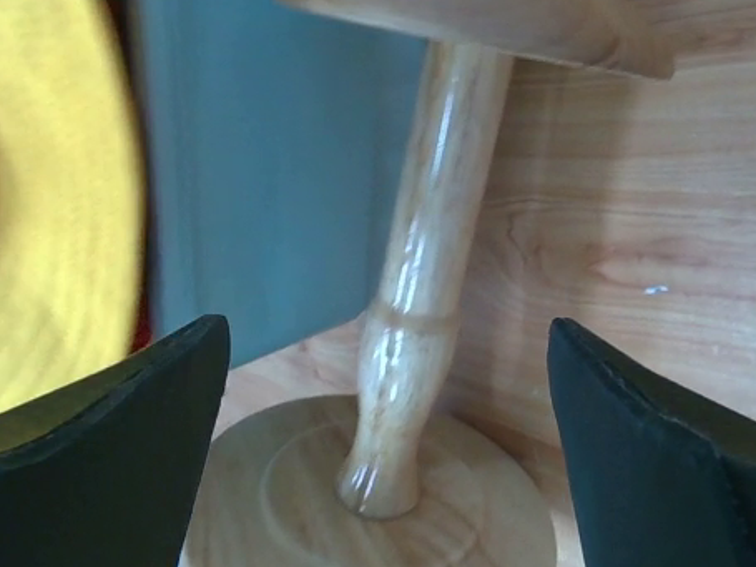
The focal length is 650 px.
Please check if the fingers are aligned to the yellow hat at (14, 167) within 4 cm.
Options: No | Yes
No
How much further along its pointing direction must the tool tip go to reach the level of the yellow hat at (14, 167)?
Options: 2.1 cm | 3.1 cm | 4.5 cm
4.5 cm
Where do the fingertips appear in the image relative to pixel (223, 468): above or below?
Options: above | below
above
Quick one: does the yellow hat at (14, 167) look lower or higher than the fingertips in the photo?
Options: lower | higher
higher
